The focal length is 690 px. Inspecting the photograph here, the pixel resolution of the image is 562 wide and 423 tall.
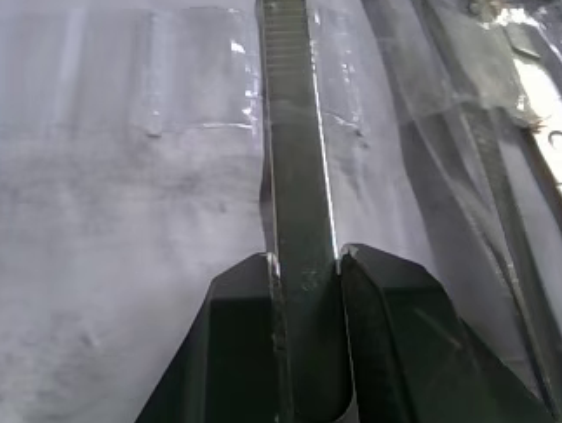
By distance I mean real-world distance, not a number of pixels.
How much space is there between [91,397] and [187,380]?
2.6 cm

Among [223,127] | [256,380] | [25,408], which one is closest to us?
[256,380]

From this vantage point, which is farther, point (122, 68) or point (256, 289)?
point (122, 68)

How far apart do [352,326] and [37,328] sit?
0.04 m

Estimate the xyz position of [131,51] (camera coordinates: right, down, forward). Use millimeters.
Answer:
(-27, -29, 123)

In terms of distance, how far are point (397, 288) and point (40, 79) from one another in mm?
74

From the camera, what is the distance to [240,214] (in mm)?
108

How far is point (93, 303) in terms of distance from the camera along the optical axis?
0.10m

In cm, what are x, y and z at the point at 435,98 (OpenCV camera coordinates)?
(2.7, -2.0, 12.2)

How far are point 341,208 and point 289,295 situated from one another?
0.02 meters

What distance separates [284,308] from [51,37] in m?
0.07

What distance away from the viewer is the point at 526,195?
4.39 inches

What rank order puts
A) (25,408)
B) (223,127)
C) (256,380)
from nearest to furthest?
(256,380)
(25,408)
(223,127)

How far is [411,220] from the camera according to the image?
0.362 feet

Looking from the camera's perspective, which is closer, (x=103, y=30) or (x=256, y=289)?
(x=256, y=289)

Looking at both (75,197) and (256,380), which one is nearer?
(256,380)

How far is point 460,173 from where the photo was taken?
0.11 meters

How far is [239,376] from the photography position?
6.9 centimetres

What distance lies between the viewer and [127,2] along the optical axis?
130 mm

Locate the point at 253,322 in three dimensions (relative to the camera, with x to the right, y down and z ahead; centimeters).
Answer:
(-0.3, 1.2, 7.8)

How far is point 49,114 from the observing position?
0.11 metres

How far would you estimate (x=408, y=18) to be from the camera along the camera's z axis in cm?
13.3
